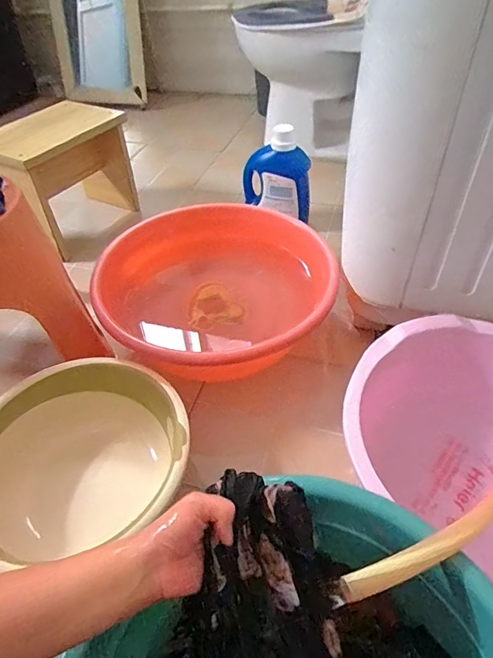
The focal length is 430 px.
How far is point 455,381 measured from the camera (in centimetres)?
67.7

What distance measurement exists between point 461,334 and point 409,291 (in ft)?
0.383

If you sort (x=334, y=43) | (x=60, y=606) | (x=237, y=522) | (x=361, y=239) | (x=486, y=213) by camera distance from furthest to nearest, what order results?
(x=334, y=43), (x=361, y=239), (x=486, y=213), (x=237, y=522), (x=60, y=606)

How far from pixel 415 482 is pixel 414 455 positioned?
3.8 cm

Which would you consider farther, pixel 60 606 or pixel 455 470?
pixel 455 470

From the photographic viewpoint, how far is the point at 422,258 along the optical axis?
0.692m

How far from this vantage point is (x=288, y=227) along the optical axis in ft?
3.072

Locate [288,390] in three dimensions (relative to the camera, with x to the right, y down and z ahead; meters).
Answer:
(0.081, 0.116, 0.819)

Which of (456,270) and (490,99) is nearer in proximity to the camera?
(490,99)

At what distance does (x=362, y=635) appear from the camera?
0.462 meters

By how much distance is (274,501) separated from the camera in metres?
0.399

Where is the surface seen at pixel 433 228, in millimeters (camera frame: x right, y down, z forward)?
(286, -153, 653)

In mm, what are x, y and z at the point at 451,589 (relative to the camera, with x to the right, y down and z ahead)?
(207, 262, 441)

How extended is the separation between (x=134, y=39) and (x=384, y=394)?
2044 millimetres

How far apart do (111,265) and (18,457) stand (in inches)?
14.80

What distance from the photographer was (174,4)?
176.7cm

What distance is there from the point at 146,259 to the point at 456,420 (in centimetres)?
66.6

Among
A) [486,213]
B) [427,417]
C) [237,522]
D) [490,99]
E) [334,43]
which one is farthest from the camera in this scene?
[334,43]

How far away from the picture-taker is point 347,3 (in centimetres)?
133.0

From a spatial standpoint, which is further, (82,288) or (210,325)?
(82,288)

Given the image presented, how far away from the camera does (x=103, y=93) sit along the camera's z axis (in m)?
1.823

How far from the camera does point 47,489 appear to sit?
0.717m

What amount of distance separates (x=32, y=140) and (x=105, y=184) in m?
0.301
